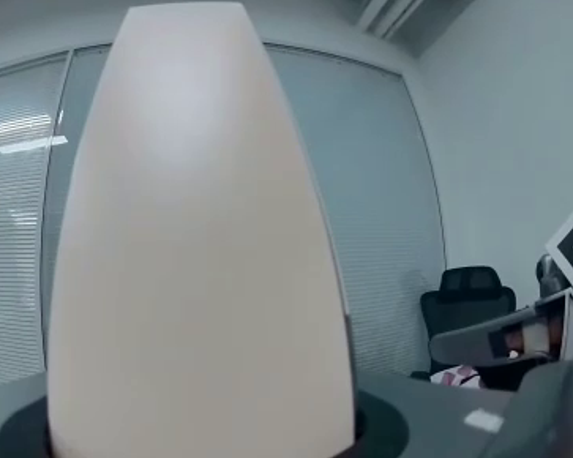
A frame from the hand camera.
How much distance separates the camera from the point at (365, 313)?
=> It's 1.195 m away.
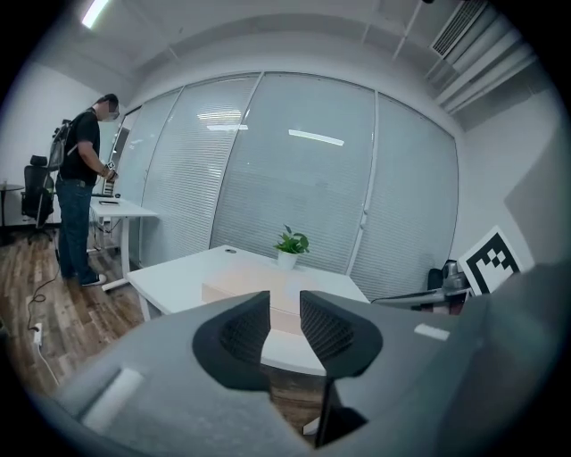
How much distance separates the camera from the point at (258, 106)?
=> It's 0.916 m away.
